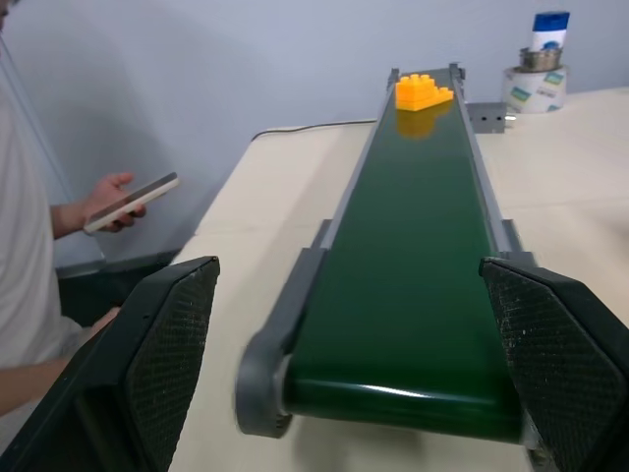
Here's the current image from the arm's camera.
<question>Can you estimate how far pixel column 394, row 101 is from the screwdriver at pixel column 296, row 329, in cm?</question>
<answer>Screwdriver not found.</answer>
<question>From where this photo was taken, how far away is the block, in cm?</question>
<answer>40.0</answer>
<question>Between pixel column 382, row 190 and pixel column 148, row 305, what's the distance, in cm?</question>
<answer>18.3</answer>
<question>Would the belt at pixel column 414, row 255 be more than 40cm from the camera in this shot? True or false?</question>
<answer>False.</answer>
